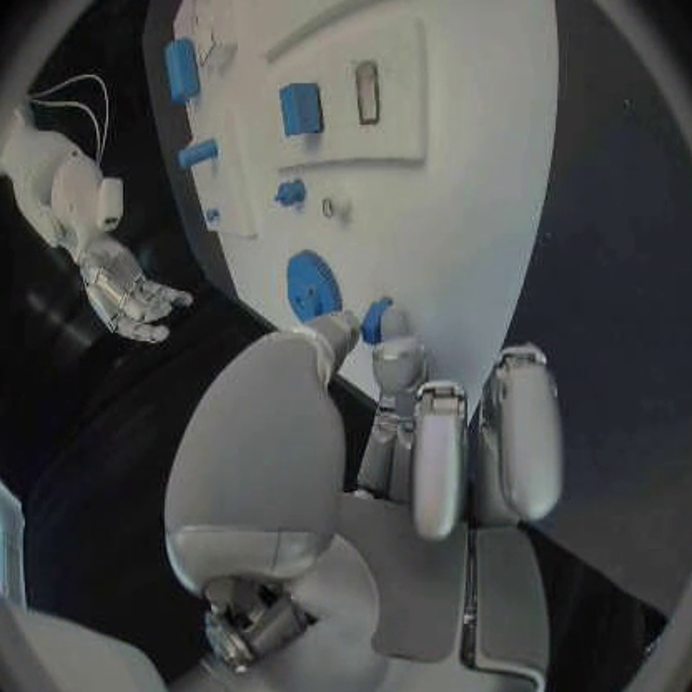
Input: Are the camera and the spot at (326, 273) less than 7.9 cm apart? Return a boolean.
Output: False
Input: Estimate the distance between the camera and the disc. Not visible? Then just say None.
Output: Maybe 17.4 cm.
